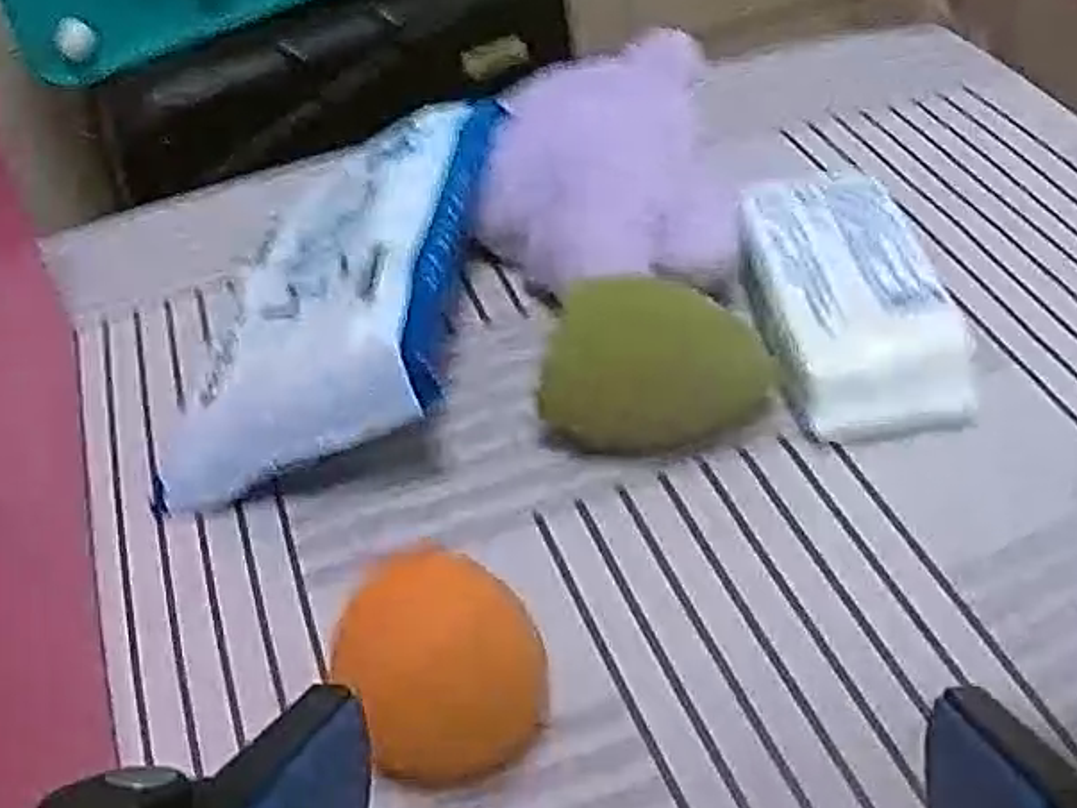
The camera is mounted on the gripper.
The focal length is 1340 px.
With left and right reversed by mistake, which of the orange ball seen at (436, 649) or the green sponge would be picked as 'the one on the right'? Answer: the orange ball
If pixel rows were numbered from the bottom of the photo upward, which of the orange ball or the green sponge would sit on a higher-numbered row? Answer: the green sponge
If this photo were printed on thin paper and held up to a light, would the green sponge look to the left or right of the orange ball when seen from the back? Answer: left
